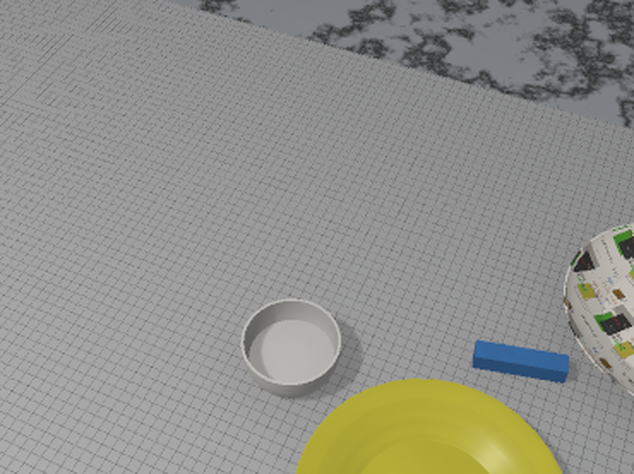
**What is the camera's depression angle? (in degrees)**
roughly 51°

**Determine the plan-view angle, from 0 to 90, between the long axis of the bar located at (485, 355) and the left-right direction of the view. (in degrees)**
roughly 11°

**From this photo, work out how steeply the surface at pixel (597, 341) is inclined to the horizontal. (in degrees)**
roughly 28°

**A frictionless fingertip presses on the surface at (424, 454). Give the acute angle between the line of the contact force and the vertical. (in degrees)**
roughly 0°

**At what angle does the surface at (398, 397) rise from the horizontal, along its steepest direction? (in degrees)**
roughly 25°

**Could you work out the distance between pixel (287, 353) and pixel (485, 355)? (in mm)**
roughly 150 millimeters

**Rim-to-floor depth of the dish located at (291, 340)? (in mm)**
roughly 22 millimeters

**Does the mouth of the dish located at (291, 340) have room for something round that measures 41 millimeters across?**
yep

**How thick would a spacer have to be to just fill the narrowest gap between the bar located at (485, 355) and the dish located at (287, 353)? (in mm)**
roughly 101 millimeters

